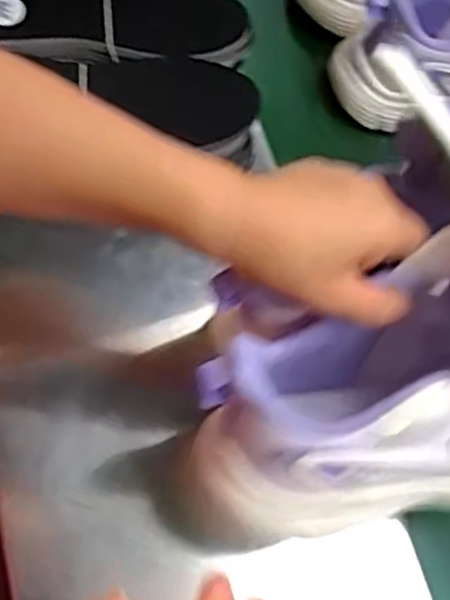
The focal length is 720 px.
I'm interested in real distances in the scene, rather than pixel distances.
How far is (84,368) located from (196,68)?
0.824 feet

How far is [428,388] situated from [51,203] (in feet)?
0.625

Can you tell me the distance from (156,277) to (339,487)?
0.672 feet

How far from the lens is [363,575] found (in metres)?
0.463

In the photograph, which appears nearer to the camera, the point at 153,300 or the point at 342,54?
the point at 153,300

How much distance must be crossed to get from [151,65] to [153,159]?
196 millimetres

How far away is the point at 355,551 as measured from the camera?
18.26 inches

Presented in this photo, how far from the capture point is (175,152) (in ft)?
1.091

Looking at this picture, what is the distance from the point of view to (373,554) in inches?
18.19

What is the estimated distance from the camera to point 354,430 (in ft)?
1.085

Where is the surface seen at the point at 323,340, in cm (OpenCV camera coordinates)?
(5.1, 2.1, 37.9)

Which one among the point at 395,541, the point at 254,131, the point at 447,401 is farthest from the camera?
the point at 254,131

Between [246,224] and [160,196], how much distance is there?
0.042 metres

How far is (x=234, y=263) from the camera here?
343 millimetres

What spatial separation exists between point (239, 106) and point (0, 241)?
0.195m

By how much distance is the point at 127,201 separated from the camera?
1.076 feet

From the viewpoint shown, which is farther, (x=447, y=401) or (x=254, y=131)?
(x=254, y=131)

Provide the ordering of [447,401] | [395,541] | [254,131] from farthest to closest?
[254,131] > [395,541] > [447,401]

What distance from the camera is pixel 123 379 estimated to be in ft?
1.888

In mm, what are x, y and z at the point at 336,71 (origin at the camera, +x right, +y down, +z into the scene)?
(87, -179, 565)

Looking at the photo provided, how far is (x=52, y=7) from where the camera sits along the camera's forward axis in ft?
1.623

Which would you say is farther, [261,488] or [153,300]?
[153,300]

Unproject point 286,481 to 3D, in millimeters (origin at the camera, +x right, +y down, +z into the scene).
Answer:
(29, 87, 352)
